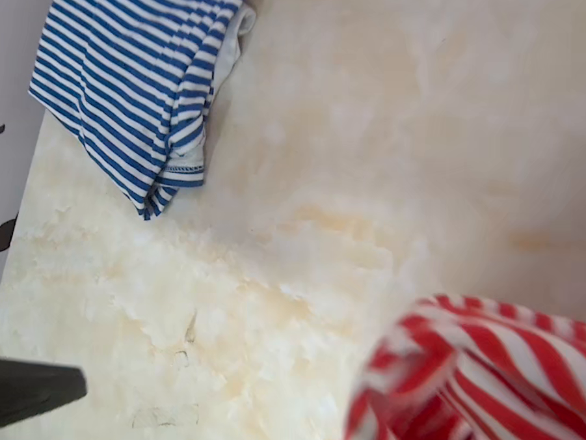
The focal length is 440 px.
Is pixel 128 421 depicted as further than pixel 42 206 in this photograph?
No

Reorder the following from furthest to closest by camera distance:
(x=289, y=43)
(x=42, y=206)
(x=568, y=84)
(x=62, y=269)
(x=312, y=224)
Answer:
(x=42, y=206), (x=62, y=269), (x=289, y=43), (x=312, y=224), (x=568, y=84)

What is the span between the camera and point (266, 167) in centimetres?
28.2

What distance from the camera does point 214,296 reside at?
11.35 inches

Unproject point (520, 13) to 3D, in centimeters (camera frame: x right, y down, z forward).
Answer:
(10.5, -8.9, 21.3)

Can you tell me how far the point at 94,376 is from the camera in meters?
0.346

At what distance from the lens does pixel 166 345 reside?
12.04 inches

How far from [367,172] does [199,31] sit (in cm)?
15.2

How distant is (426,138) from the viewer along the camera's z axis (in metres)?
0.227

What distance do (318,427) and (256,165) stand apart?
0.154 metres

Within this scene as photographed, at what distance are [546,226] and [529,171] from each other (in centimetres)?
2.4

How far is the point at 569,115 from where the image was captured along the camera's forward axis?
19.4 cm

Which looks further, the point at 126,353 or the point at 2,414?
the point at 126,353

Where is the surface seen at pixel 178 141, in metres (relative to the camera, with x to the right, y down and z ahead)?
(-0.078, -0.049, 0.301)

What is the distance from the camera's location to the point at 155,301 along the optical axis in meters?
0.319

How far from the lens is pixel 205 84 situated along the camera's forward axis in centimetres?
30.2

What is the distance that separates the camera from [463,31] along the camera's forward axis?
0.744ft

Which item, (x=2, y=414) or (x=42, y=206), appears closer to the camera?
(x=2, y=414)

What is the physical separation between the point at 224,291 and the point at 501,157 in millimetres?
176

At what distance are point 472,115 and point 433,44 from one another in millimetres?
44

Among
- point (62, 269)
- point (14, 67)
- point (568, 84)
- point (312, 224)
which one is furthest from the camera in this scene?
point (14, 67)

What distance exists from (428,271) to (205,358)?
156 millimetres

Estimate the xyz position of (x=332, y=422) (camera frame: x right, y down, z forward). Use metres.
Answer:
(0.021, 0.102, 0.226)
